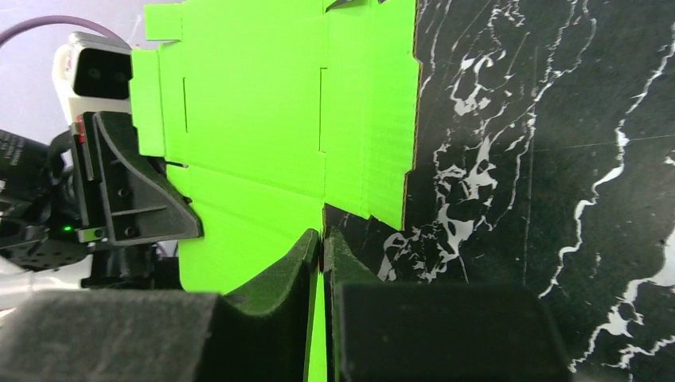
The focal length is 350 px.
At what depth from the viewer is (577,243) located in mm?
168

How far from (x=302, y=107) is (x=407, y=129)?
2.35 inches

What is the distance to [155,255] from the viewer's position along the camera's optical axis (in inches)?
19.83

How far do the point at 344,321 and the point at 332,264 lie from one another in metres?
0.063

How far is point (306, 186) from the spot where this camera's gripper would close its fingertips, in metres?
0.027

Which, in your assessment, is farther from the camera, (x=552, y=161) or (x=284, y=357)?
(x=552, y=161)

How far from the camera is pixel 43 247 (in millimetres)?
324

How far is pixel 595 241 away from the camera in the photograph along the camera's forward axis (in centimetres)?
16.2

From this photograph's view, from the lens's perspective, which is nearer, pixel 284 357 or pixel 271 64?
pixel 284 357

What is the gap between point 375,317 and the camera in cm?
3.2

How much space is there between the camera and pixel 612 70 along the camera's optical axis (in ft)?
0.551

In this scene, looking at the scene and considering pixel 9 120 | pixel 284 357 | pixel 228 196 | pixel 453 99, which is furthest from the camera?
pixel 9 120

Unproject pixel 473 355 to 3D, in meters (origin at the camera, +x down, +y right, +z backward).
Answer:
(0.014, 0.012, -0.029)

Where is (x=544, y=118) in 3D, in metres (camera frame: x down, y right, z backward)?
(-0.042, 0.114, -0.189)

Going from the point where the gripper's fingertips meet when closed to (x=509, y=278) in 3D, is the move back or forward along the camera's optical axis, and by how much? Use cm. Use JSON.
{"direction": "forward", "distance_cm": 4.1}

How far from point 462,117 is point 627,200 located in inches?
4.10

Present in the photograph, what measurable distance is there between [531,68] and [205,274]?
0.800ft

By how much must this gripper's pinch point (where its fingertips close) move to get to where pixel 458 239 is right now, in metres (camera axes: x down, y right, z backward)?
(0.011, 0.084, -0.068)

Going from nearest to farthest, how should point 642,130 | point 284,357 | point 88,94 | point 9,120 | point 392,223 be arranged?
point 284,357
point 392,223
point 642,130
point 88,94
point 9,120

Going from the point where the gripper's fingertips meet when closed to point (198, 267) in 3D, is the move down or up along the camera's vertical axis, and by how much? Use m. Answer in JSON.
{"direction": "down", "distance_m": 0.033}

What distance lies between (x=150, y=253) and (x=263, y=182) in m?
0.388

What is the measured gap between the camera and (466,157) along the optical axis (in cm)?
22.2

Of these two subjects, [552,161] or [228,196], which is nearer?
[552,161]

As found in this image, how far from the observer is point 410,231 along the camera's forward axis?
9.73 inches

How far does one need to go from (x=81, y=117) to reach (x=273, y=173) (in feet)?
0.575

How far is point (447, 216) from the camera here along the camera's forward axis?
22.6 centimetres

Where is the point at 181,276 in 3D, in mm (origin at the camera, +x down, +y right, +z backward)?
(62, -119, -261)
